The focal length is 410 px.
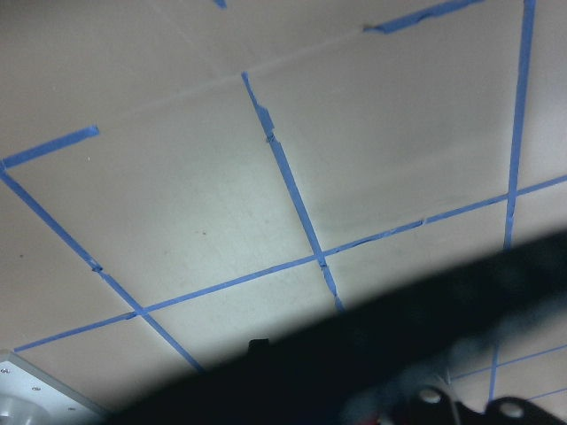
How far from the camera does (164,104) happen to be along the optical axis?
348 mm

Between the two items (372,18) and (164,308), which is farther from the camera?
(164,308)

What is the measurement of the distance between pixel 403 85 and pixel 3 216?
1.311 feet

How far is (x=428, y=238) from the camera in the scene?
0.514m

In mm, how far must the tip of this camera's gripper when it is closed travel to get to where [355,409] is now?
55

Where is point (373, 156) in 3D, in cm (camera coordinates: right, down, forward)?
(8.9, -5.9, 41.7)

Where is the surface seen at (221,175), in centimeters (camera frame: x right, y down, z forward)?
(-6.4, -3.8, 40.5)

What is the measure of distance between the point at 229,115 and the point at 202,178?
0.073 meters

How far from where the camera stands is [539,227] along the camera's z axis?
53.2 cm

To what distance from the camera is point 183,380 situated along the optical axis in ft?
2.149

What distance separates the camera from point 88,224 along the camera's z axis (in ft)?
1.380

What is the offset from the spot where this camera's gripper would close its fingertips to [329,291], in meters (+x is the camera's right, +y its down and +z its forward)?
(0.046, 0.048, 0.396)

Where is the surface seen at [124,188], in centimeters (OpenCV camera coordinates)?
(-15.6, -2.5, 39.8)

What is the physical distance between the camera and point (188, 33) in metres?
0.313

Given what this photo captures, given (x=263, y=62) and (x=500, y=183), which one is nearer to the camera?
(x=263, y=62)

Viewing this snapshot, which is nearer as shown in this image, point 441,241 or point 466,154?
point 466,154

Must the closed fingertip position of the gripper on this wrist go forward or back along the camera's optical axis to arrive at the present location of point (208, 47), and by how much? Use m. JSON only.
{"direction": "forward", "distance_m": 0.162}

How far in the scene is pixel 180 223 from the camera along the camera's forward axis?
1.438 feet

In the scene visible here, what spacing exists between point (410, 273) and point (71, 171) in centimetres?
42.4

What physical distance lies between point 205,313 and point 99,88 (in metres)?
0.324

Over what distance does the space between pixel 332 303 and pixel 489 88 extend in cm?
33.4

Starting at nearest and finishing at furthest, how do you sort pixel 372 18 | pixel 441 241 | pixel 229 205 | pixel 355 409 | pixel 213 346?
pixel 355 409 → pixel 372 18 → pixel 229 205 → pixel 441 241 → pixel 213 346

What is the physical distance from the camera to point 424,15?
13.00 inches

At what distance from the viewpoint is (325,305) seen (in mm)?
578

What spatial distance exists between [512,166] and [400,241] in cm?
14.9

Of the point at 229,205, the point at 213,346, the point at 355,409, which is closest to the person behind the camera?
the point at 355,409

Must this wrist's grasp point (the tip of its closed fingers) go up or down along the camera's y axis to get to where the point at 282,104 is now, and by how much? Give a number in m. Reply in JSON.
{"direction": "up", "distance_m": 0.154}
